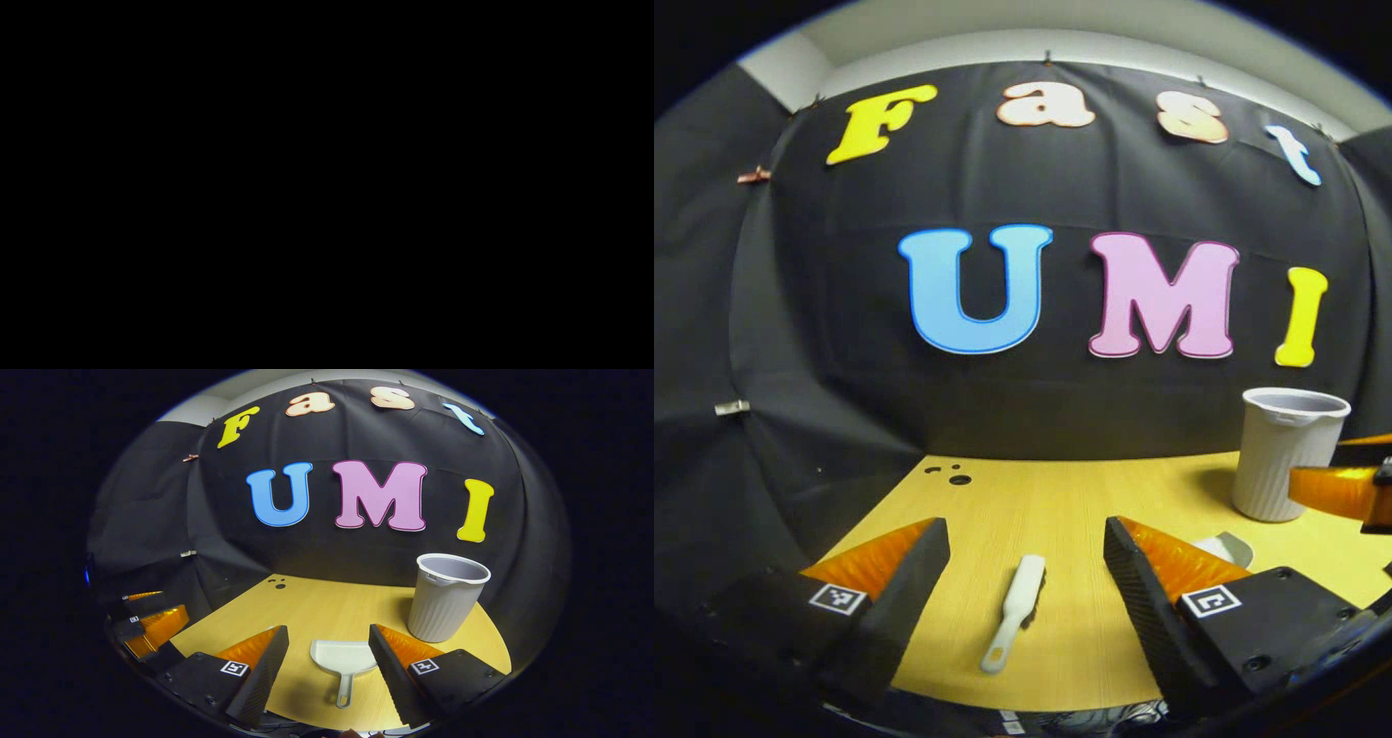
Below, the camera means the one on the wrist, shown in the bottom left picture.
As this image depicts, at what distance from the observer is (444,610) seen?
0.253m

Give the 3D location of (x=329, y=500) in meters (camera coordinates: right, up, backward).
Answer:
(0.006, 0.184, -0.439)

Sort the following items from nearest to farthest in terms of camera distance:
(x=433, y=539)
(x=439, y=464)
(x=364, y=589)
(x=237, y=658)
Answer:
(x=237, y=658)
(x=439, y=464)
(x=433, y=539)
(x=364, y=589)

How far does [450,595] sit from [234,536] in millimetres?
730

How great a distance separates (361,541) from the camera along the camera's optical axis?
48.0 cm

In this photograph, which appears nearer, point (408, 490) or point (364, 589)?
point (408, 490)

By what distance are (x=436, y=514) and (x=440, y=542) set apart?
0.322 feet

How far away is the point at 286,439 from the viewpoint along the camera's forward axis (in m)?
0.357

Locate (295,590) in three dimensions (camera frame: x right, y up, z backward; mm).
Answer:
(-114, -134, -570)

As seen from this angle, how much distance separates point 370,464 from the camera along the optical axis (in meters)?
0.354

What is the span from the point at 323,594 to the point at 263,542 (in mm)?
307

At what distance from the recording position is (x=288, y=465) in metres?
0.406

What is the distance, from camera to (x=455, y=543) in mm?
392

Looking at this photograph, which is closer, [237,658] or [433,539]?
[237,658]

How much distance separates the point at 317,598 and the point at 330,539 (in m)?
0.222

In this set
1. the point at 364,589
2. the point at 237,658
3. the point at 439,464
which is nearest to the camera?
the point at 237,658

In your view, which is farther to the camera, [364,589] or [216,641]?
[364,589]

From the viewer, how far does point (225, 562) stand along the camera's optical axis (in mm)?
606

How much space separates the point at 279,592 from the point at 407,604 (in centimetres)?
44.1

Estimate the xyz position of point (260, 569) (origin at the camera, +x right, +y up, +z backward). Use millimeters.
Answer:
(-279, -58, -634)

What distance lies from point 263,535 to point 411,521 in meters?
0.488

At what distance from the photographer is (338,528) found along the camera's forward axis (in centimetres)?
47.7

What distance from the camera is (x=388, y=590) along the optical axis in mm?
530
